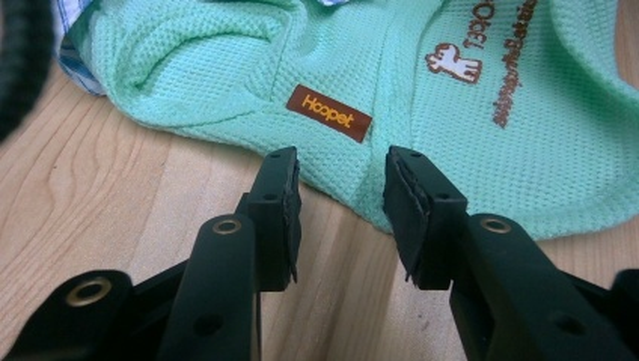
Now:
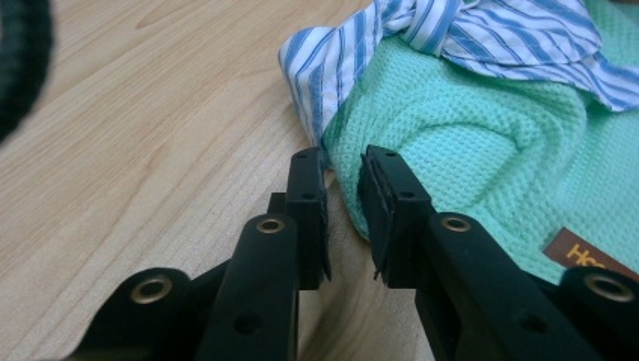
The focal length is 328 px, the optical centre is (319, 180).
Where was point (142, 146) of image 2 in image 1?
out of view
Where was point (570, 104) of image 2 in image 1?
[291, 0]
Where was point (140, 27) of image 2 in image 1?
out of view
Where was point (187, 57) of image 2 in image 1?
out of view
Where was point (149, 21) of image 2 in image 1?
out of view
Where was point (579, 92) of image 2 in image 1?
out of view
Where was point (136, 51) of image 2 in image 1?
out of view
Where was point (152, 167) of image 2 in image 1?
out of view
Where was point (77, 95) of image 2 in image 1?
out of view
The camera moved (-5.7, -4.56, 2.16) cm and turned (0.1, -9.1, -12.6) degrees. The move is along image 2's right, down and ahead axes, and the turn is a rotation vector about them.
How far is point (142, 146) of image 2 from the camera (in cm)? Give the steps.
In image 1: out of view, so can't triangulate
Depth ≈ 12.4 cm
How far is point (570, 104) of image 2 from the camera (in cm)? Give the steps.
In image 1: (291, 0)
Lens distortion: small
With the camera's turn undone = (291, 0) rotated by (-0.1, 9.1, 12.6) degrees = (383, 3)
Shift in x = 383 - 570 = -187 px
Pixels from centre = 383 - 319 = 64 px
Depth = (focal length * move right - pixels from centre * move ahead) / shift = (328 * (-5.7) - 64 * 2.16) / (-187) = (-1869.6 - 138.24) / (-187) = -2007.84 / (-187) = 10.7 cm
